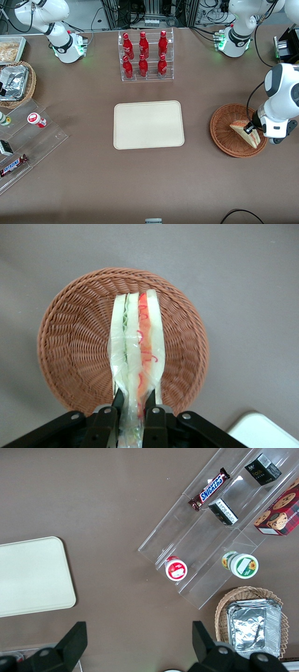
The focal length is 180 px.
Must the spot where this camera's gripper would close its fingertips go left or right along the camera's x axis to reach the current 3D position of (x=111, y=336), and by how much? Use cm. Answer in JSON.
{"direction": "left", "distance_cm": 2.0}

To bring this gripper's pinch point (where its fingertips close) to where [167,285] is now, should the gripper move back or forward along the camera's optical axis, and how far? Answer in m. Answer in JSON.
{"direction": "forward", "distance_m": 0.115}

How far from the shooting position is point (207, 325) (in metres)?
0.35

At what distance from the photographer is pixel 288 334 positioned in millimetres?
349

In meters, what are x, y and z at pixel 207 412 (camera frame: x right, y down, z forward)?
(0.122, 0.158, 0.386)

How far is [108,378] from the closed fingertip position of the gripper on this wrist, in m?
0.21

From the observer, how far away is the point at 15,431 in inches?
15.95

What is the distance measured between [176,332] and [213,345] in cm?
8.0

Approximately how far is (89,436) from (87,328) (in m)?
0.28

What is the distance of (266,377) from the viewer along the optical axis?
367 mm

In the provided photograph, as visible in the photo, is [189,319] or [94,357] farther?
[94,357]

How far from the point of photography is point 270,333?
0.35 meters

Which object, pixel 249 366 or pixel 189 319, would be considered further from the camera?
pixel 249 366

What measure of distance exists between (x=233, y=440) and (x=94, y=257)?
0.34 m

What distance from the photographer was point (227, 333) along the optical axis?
13.84 inches

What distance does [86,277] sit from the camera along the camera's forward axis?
0.923ft

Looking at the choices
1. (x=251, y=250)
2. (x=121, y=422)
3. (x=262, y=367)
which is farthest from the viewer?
(x=262, y=367)

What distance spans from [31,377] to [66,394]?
107 mm

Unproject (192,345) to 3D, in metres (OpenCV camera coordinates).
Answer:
(0.072, 0.012, 0.317)

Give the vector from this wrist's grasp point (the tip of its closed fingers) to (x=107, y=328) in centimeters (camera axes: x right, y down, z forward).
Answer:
(-6.9, -7.1, 17.2)

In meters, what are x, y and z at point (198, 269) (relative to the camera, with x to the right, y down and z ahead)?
(0.087, -0.125, 0.329)

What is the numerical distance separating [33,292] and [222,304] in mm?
360

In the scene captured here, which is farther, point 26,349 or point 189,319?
point 26,349

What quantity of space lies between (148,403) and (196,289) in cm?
26.3

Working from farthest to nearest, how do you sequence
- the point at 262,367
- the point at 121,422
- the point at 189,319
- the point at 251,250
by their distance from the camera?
the point at 262,367
the point at 251,250
the point at 189,319
the point at 121,422

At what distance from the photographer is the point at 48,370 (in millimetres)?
319

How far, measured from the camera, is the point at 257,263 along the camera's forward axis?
1.066 ft
